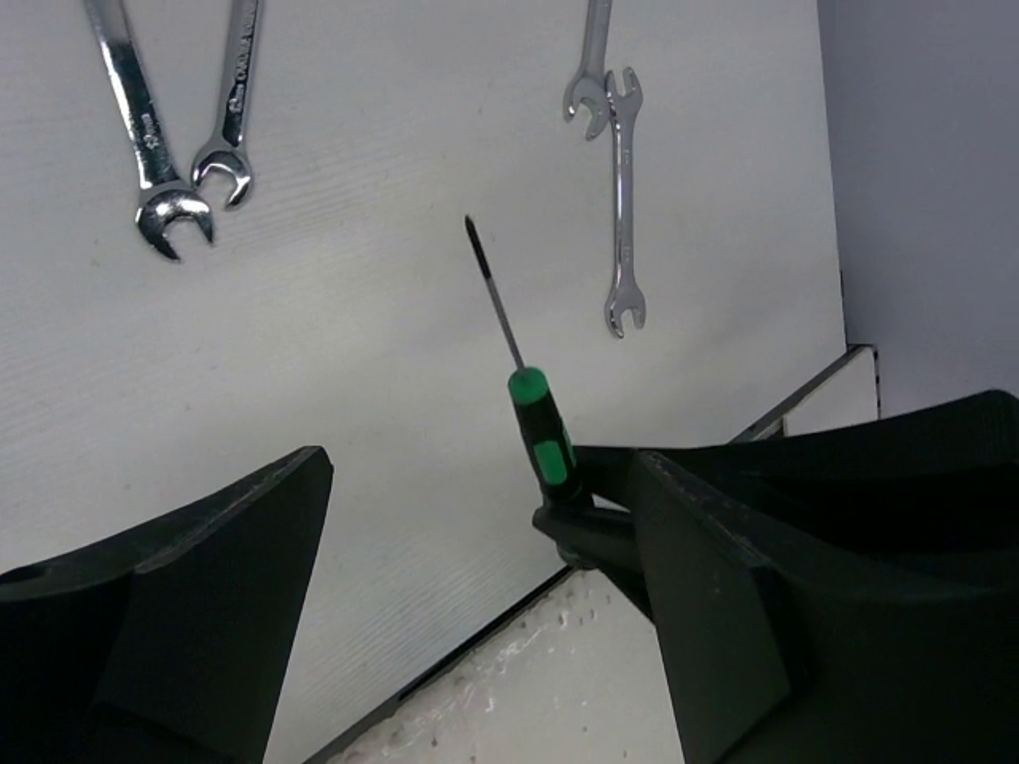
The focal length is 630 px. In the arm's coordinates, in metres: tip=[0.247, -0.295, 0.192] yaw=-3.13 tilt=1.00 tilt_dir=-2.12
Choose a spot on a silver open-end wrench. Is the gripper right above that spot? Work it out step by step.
Silver open-end wrench: pixel (624, 295)
Spot straight below the gripper: (252, 403)
Gap right in the image ≈ 0.241 m
Gap up in the image ≈ 0.059 m
Image right, in the arm's axes = (cos(yaw), sin(yaw)) = (cos(-3.13), sin(-3.13)) = (-1.000, -0.012)
Image up, in the arm's axes = (-sin(yaw), cos(yaw)) = (0.012, -1.000)
Move = gap right * image right + gap up * image up = 0.241 * (-1.000, -0.012) + 0.059 * (0.012, -1.000) = (-0.240, -0.062) m
New position = tip + move = (0.247, -0.295) + (-0.240, -0.062) = (0.007, -0.357) m
Length of the move = sqrt((-0.240)^2 + (-0.062)^2) = 0.248 m
Lined up (within 0.02 m)? 0.248 >= 0.02, so no
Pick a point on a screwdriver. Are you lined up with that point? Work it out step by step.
Screwdriver: pixel (550, 449)
Spot straight below the gripper: (252, 403)
Gap right in the image ≈ 0.024 m
Gap up in the image ≈ 0.000 m
Image right, in the arm's axes = (cos(yaw), sin(yaw)) = (cos(-3.13), sin(-3.13)) = (-1.000, -0.012)
Image up, in the arm's axes = (-sin(yaw), cos(yaw)) = (0.012, -1.000)
Move = gap right * image right + gap up * image up = 0.024 * (-1.000, -0.012) + 0.000 * (0.012, -1.000) = (-0.024, 0.000) m
New position = tip + move = (0.247, -0.295) + (-0.024, 0.000) = (0.223, -0.295) m
Length of the move = sqrt((-0.024)^2 + 0.000^2) = 0.024 m
Lined up (within 0.02 m)? 0.024 >= 0.02, so no
